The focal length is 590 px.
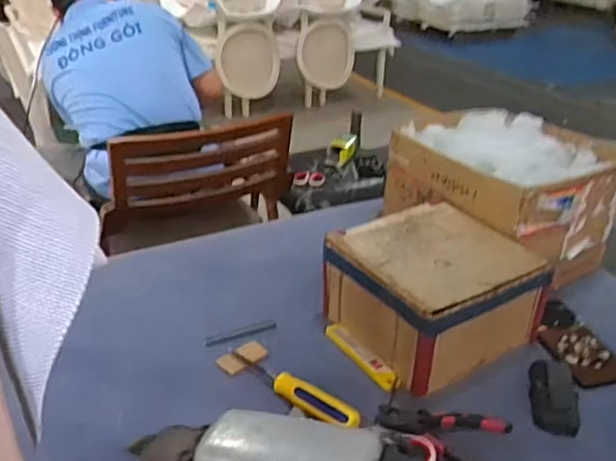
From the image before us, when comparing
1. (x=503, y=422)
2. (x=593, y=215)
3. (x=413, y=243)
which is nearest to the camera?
(x=503, y=422)

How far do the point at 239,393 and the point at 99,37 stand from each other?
1384 mm

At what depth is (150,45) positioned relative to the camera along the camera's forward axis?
5.872 ft

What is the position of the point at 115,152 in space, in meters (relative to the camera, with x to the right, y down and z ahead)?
(-0.430, -0.174, 1.344)

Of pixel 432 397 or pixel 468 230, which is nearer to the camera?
pixel 432 397

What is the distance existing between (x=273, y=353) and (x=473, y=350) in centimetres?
26.1

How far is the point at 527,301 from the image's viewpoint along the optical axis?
2.469ft

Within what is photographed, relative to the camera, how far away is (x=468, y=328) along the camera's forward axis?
704 mm

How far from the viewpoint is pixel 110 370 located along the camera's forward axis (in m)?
0.74

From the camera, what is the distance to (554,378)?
728mm

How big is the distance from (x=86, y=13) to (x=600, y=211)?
5.025 ft

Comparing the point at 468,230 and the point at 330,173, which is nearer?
the point at 468,230

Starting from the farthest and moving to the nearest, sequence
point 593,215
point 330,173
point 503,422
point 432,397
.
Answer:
point 330,173, point 593,215, point 432,397, point 503,422

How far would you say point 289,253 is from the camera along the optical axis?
0.97 meters

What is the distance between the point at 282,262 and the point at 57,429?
0.41 m

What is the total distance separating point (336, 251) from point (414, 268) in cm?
10.7

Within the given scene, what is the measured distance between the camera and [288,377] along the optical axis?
704mm

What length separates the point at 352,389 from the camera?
71.3 cm

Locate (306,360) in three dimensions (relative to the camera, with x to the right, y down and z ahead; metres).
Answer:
(-0.002, 0.171, 0.773)

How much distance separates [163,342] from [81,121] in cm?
120.1

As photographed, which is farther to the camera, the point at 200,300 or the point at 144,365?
the point at 200,300

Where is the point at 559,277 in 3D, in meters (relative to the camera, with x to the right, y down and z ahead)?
(0.399, 0.074, 0.923)

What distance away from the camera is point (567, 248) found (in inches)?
35.35
